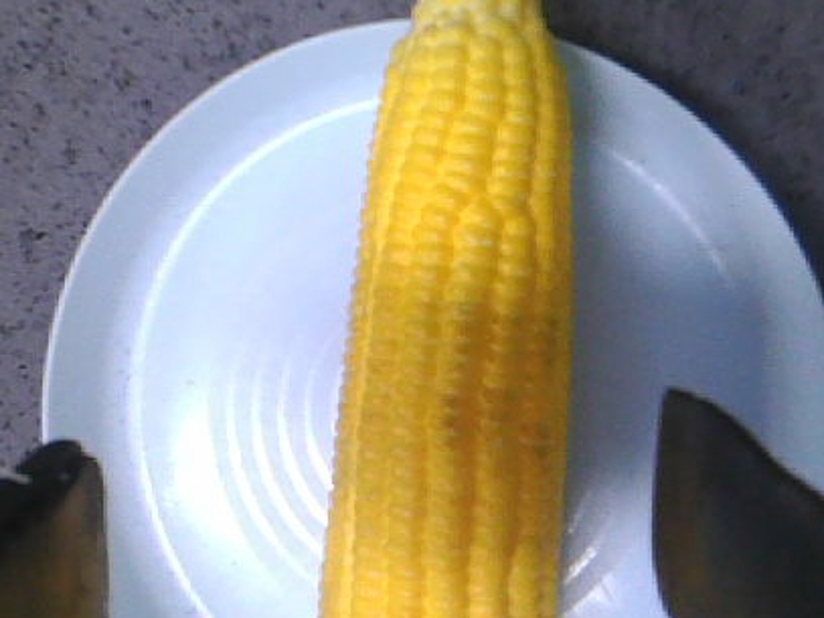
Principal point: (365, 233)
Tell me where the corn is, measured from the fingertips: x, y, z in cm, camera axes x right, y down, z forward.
(1.1, 4.1, 7.3)

